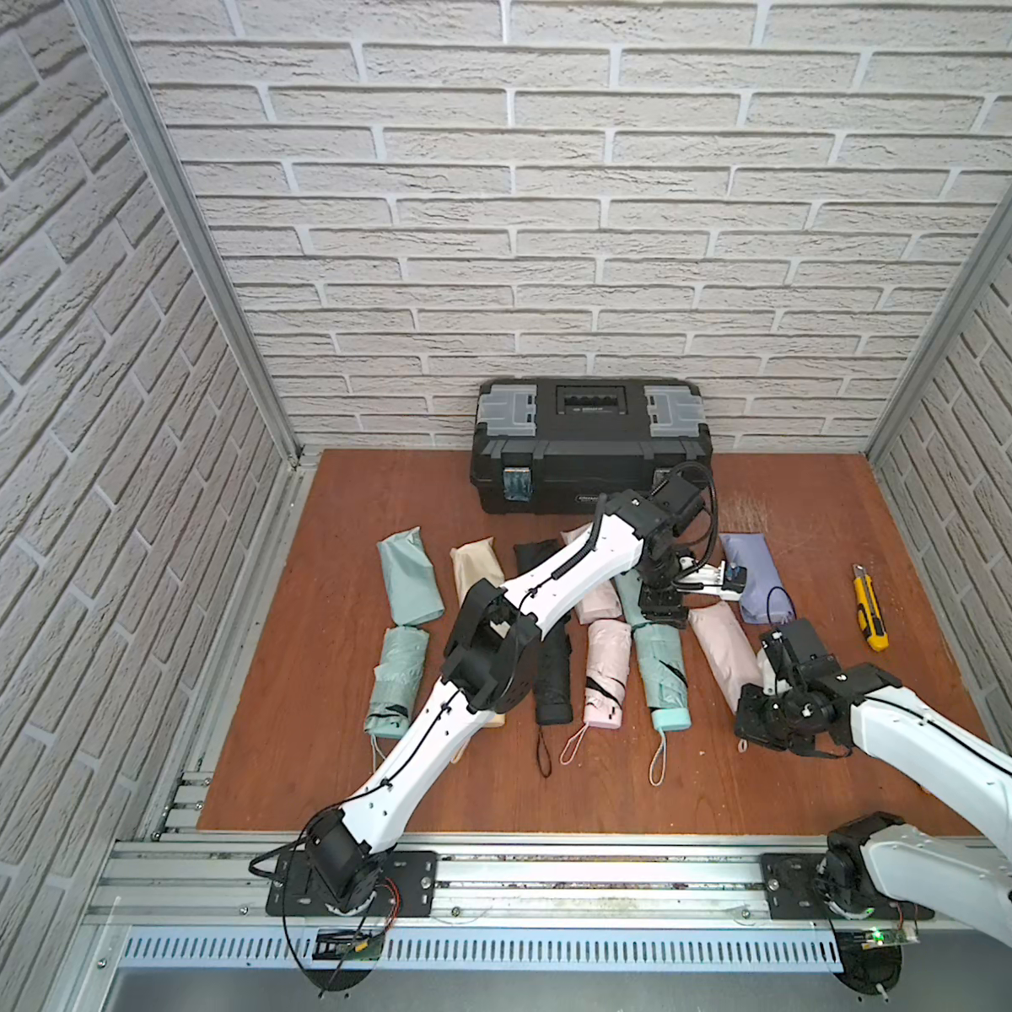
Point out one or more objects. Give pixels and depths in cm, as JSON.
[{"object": "mint green sleeved umbrella", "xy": [661, 672], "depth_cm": 90.3}, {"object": "aluminium mounting rail", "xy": [479, 886], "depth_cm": 76.7}]
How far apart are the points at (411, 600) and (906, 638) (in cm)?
80.1
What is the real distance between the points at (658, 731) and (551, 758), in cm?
15.5
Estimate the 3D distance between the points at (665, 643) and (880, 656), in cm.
34.5
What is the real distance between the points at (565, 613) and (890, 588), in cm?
67.5
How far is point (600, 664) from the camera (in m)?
0.906
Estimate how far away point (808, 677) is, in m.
0.689
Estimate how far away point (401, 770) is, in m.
0.652
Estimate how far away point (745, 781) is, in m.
0.841
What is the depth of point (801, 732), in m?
0.721
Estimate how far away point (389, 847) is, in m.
0.681
